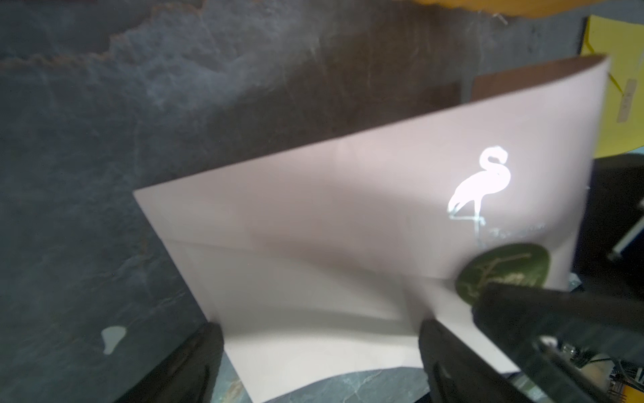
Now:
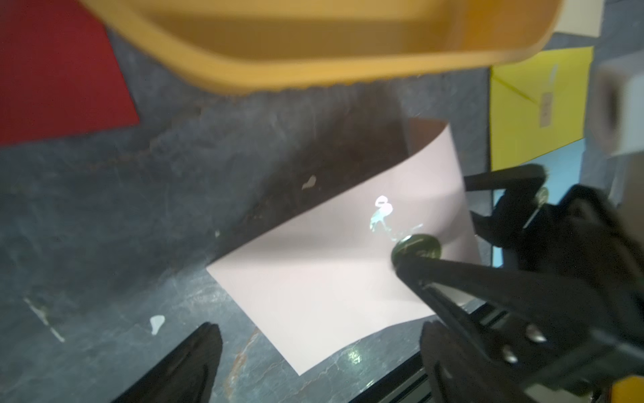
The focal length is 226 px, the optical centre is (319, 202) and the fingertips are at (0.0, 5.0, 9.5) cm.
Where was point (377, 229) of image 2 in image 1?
[460, 216]
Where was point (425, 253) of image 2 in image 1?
[522, 279]
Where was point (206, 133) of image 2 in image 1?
[208, 43]
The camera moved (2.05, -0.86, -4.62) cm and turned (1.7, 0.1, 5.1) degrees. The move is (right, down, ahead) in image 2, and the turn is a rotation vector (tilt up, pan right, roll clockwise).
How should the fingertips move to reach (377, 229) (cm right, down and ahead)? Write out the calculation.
Same point in image 1: (460, 216)
Lens distortion: small
Corrected for the turn = (460, 216) rotated by (-1.7, -0.1, -5.1) degrees = (461, 210)
Disparity in x = 461 - 377 = 84 px
Pixels from centre = 461 - 319 = 142 px
Depth = (focal length * move right - pixels from centre * move ahead) / disparity = (226 * 2.05 - 142 * (-4.62)) / 84 = (463.3 - (-656.04)) / 84 = 1119.34 / 84 = 13.3 cm
Right of the camera ≈ 3.4 cm
Down from the camera ≈ 1.4 cm
Offset = (right, down, depth) - fingertips = (3.4, 1.4, 13.3) - (0.0, 5.0, 9.5) = (3.4, -3.6, 3.8) cm
Would closing now pinch that exact spot? no
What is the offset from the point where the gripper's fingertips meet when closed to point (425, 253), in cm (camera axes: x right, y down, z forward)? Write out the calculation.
Same point in image 1: (522, 279)
Lens distortion: small
Corrected for the turn = (522, 279) rotated by (-1.7, -0.1, -5.1) degrees = (530, 268)
Disparity in x = 530 - 425 = 105 px
Pixels from centre = 530 - 319 = 211 px
Depth = (focal length * move right - pixels from centre * move ahead) / disparity = (226 * 2.05 - 211 * (-4.62)) / 105 = (463.3 - (-974.82)) / 105 = 1438.12 / 105 = 13.7 cm
Right of the camera ≈ 6.4 cm
Down from the camera ≈ 2.8 cm
Offset = (right, down, depth) - fingertips = (6.4, 2.8, 13.7) - (0.0, 5.0, 9.5) = (6.4, -2.2, 4.2) cm
Would closing now pinch that exact spot? no
